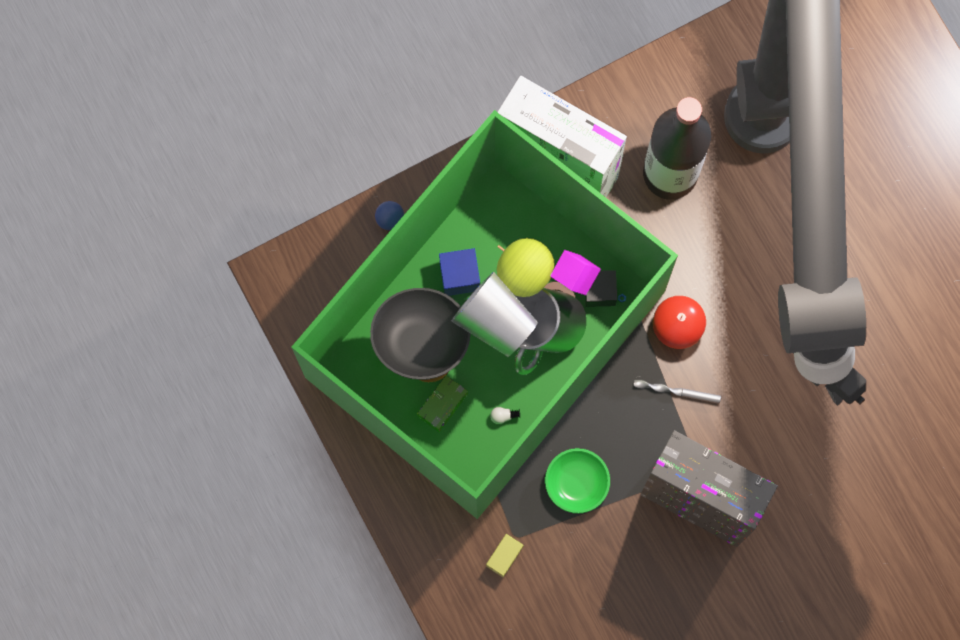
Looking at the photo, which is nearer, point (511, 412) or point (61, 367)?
point (511, 412)

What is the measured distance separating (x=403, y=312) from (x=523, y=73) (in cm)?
101.3

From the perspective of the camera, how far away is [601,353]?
2926mm

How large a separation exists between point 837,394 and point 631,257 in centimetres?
40.9

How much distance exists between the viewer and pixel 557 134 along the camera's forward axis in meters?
2.94

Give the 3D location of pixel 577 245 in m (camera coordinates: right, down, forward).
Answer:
(0.132, -0.101, 3.121)

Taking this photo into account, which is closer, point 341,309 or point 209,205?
point 341,309

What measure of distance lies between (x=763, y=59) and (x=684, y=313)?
35.6cm

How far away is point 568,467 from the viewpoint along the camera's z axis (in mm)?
3057

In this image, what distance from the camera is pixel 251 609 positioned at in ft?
12.21

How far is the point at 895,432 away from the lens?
10.073ft

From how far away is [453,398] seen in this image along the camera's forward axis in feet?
10.01

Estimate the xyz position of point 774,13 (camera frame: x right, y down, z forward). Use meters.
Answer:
(0.358, -0.372, 2.790)

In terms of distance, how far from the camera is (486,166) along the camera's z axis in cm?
311.7

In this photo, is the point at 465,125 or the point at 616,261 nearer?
the point at 616,261

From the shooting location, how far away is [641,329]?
309.9 cm

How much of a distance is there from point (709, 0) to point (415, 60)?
1.683ft
